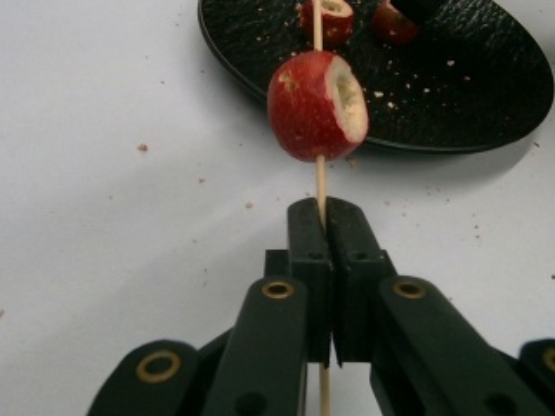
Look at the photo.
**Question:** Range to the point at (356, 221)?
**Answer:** 90 millimeters.

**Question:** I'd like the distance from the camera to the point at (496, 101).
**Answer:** 203 millimeters.

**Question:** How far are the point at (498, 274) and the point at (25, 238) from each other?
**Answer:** 188 millimeters.

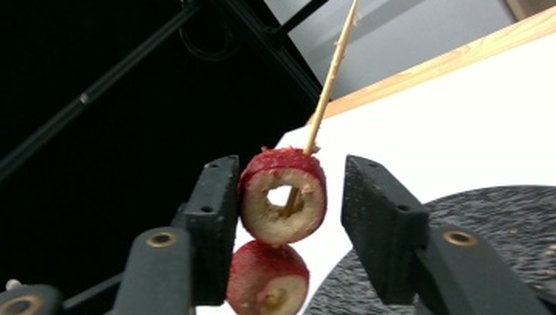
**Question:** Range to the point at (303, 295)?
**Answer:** 115 millimeters.

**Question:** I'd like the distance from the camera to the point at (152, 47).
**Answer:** 1225 millimeters.

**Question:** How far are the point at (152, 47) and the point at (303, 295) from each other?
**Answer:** 1288 millimeters.

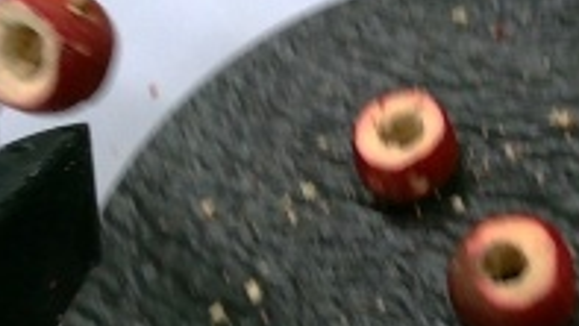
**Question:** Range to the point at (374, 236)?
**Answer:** 180 millimeters.

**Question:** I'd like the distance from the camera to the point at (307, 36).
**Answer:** 227 millimeters.

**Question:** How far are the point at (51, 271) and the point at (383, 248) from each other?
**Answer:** 110 millimeters.

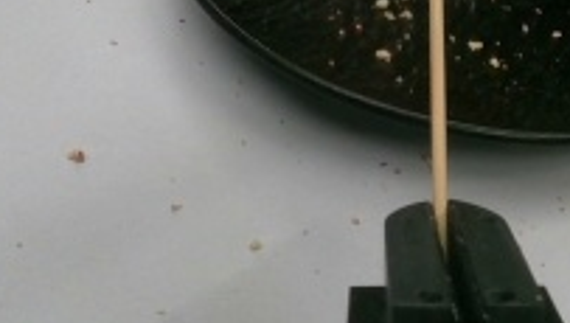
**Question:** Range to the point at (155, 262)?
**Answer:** 153 millimeters.

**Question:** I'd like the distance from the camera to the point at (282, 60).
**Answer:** 167 millimeters.

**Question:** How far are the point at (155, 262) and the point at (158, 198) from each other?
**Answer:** 20 millimeters.

